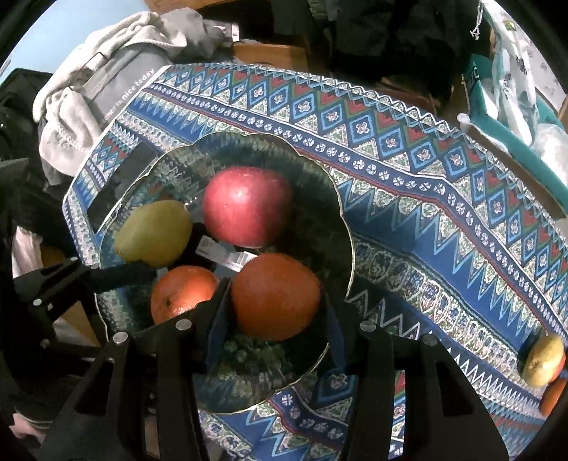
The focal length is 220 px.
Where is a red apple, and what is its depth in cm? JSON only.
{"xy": [247, 205], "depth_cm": 14.6}
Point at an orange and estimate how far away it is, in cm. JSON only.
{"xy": [182, 293], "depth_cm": 14.1}
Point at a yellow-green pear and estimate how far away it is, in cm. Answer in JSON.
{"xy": [152, 234], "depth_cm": 16.9}
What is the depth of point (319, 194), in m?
0.150
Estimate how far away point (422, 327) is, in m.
0.122
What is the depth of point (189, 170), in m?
0.257
